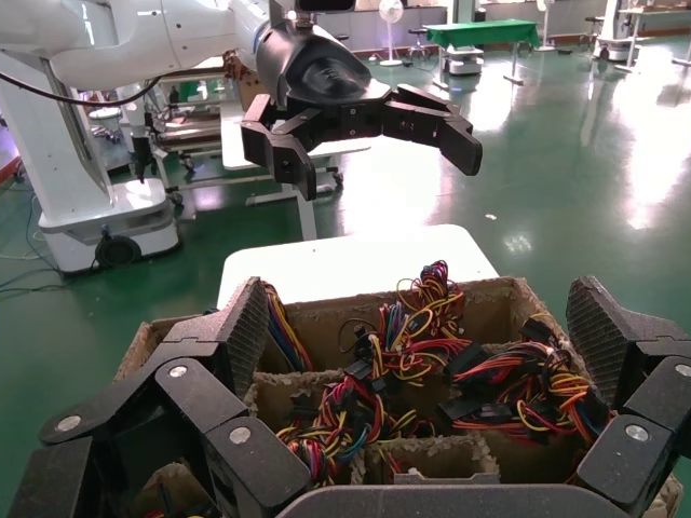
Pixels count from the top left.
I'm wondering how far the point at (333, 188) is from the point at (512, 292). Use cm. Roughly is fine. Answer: 251 centimetres
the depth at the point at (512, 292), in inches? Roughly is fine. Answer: 19 inches
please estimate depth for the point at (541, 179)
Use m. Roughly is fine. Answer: 2.90 metres
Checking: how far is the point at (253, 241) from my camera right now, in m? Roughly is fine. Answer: 2.54 metres
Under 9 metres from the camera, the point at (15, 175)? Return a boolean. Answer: true
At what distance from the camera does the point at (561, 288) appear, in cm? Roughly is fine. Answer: 197 centimetres
